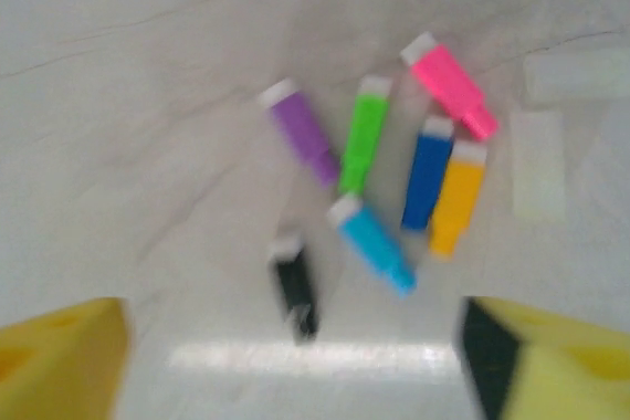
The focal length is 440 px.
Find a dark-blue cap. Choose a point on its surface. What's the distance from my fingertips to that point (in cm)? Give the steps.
Where the fingertips would meet: at (294, 320), depth: about 9.3 cm
Dark-blue cap: at (426, 171), depth: about 15.1 cm
Forward = object depth - fingertip depth = 15.1 - 9.3 = 5.8 cm
Right of the fingertips: about 4.7 cm
Down from the fingertips: about -3.0 cm
Distance = sqrt(forward^2 + right^2 + down^2) = sqrt(5.8^2 + 4.7^2 + (-3.0)^2) = 8.0 cm
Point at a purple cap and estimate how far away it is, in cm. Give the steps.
Location: (302, 130)
Edge pixels: (274, 85), (337, 179)
Span in the image = sqrt((337 - 274)^2 + (179 - 85)^2) = 113 px
Real span: about 4.4 cm
Distance = focal length * real span / span in the image = 440 * 4.4 / 113 = 17.1 cm
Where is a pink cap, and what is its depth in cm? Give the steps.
Location: (448, 86)
Edge pixels: (412, 42), (493, 134)
Span in the image = sqrt((493 - 412)^2 + (134 - 42)^2) = 123 px
Real span: about 4.2 cm
Distance = focal length * real span / span in the image = 440 * 4.2 / 123 = 15.0 cm
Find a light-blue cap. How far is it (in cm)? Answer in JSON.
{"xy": [373, 243], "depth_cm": 15.9}
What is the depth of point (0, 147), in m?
0.20
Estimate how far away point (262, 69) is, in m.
0.17
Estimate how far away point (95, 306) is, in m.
0.08
